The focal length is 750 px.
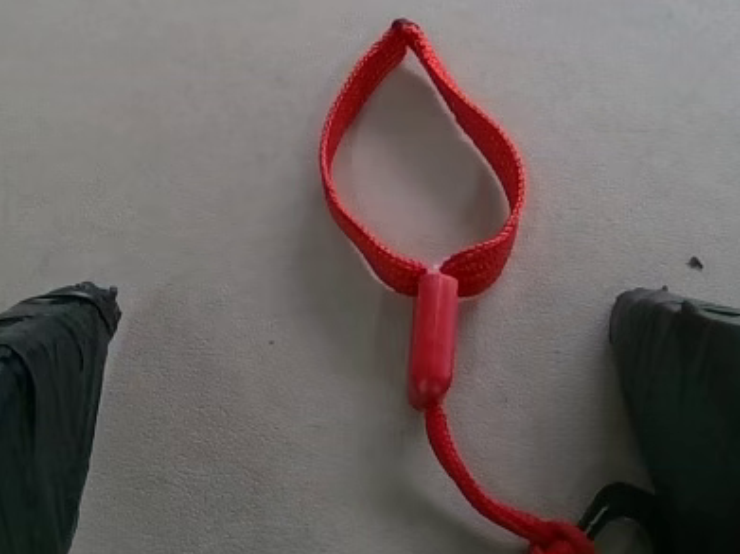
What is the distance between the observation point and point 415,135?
126 millimetres

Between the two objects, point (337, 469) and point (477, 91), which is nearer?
point (337, 469)

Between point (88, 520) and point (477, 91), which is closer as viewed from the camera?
point (88, 520)

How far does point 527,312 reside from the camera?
110 millimetres

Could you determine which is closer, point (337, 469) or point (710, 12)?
point (337, 469)

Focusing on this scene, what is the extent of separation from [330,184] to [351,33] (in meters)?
0.039

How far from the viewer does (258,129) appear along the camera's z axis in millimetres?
128

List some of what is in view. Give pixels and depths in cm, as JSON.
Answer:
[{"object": "red keychain", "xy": [428, 205], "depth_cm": 12.0}]

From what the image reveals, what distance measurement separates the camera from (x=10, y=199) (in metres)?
0.121

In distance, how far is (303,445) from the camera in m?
0.101

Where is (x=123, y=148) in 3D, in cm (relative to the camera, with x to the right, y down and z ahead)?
(-4.3, -2.2, 12.6)

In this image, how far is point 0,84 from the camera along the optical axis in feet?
0.436

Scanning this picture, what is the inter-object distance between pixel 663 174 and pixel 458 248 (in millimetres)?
35

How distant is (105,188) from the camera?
0.401 feet

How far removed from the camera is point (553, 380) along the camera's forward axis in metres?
0.106

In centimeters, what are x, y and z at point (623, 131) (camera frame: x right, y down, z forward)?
(4.1, -2.4, 12.6)

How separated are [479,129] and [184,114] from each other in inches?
2.02
